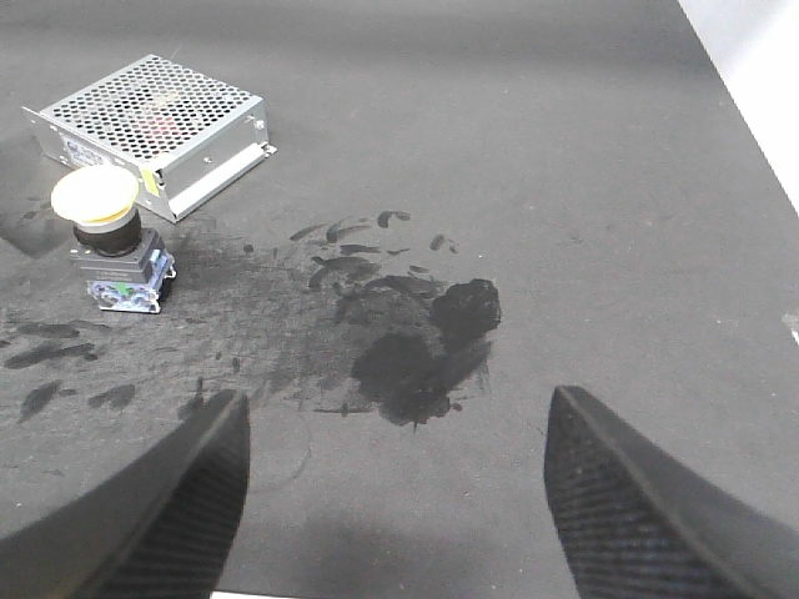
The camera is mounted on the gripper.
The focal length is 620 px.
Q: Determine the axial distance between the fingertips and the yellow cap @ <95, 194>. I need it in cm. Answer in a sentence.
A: Moving straight along its axis, the tool tip reaches the level of the yellow cap @ <95, 194> after 19.2 cm.
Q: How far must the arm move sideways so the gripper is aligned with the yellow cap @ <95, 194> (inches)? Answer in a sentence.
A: With respect to the gripper tips, the lateral displacement of the yellow cap @ <95, 194> is 5.6 in left.
